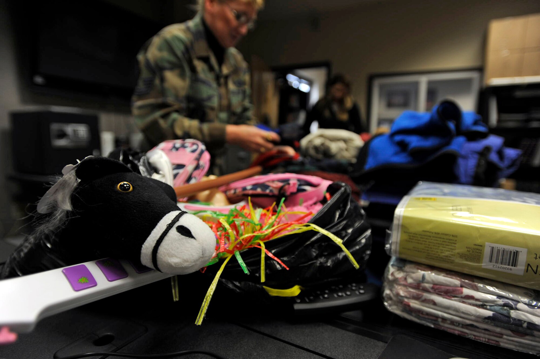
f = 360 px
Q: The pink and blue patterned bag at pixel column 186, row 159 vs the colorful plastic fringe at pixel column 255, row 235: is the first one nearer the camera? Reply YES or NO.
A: NO.
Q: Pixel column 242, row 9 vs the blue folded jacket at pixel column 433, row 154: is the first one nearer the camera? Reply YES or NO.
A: NO.
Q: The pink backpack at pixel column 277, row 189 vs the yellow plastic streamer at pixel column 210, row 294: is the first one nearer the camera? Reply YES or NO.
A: NO.
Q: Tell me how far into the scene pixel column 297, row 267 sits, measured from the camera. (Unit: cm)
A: Close to 69.6 centimetres.
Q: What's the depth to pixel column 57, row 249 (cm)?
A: Its depth is about 64.4 centimetres.
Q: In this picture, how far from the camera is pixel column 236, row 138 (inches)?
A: 50.8 inches from the camera.
